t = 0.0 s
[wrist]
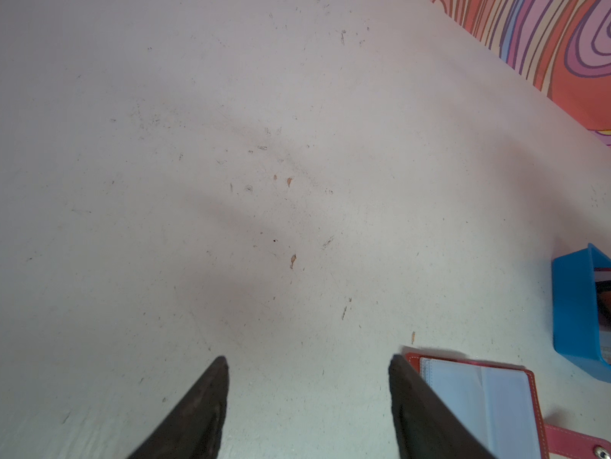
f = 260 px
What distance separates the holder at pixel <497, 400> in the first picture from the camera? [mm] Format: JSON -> {"result_mm": 226}
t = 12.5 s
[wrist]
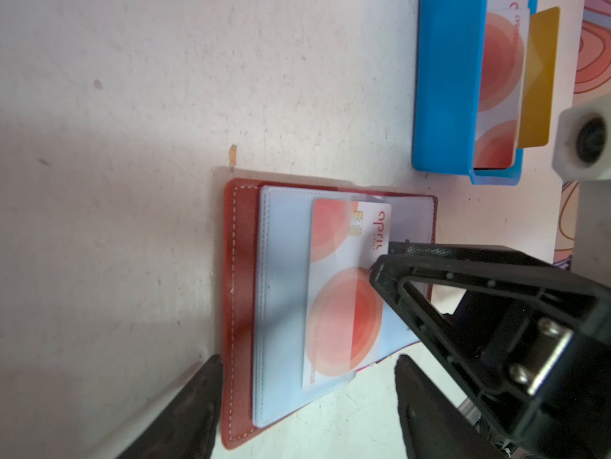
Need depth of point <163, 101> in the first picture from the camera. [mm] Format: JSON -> {"result_mm": 199}
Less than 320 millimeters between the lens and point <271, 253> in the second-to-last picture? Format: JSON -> {"result": true}
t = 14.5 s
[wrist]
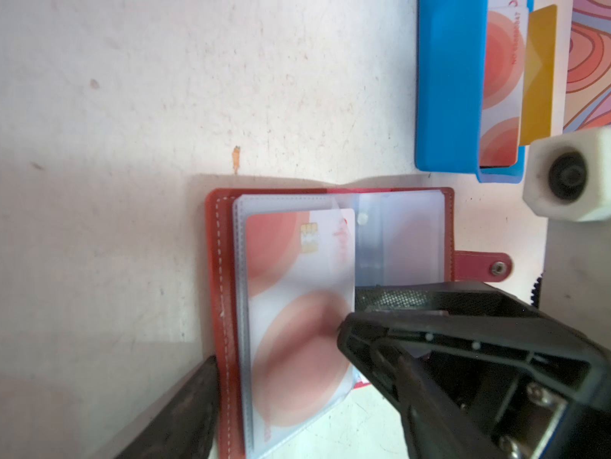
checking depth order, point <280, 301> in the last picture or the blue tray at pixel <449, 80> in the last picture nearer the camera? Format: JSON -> {"result": "point <280, 301> in the last picture"}
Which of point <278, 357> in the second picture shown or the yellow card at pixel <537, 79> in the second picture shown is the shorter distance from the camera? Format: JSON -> {"result": "point <278, 357> in the second picture shown"}
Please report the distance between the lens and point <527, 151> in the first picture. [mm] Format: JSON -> {"result_mm": 387}
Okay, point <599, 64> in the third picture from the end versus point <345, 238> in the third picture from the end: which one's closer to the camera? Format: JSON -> {"result": "point <345, 238> in the third picture from the end"}
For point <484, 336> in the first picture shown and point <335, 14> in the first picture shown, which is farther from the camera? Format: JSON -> {"result": "point <335, 14> in the first picture shown"}
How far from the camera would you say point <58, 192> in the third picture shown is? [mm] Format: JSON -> {"result_mm": 68}
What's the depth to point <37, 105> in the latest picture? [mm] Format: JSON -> {"result_mm": 64}
